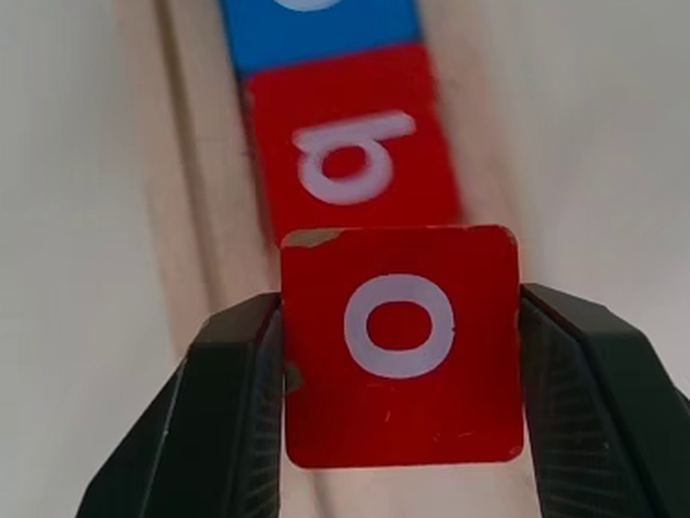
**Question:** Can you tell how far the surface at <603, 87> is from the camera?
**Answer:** Around 0.135 m

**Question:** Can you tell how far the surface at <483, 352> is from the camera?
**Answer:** Around 0.095 m

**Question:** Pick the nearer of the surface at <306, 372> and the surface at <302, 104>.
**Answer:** The surface at <306, 372>

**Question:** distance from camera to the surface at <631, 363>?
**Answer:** Around 0.071 m

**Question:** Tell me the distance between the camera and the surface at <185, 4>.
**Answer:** Around 0.130 m

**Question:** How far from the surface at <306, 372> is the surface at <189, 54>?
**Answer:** Around 0.065 m

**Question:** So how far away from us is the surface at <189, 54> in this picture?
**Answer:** Around 0.129 m

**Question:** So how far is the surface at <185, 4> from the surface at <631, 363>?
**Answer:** Around 0.099 m

